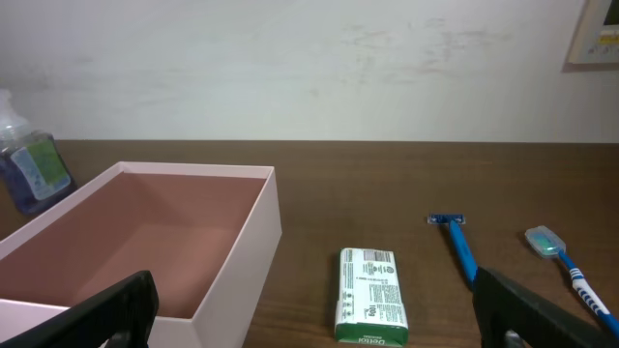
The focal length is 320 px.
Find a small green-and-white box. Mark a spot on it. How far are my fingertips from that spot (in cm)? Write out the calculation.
Where the fingertips would meet: at (306, 288), depth ≈ 9.5 cm
Small green-and-white box: at (370, 295), depth ≈ 26.4 cm
Forward = object depth - fingertip depth = 26.4 - 9.5 = 16.9 cm
Right of the fingertips ≈ 5.4 cm
Down from the fingertips ≈ 6.9 cm
Distance = √(forward² + right² + down²) = √(16.9² + 5.4² + 6.9²) = 19.0 cm
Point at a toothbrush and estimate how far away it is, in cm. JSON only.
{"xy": [569, 266], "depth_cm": 30.4}
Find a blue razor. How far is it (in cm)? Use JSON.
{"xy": [456, 241], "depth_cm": 34.1}
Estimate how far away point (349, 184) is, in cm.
48.0
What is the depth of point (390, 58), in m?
0.544
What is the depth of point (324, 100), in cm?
59.5
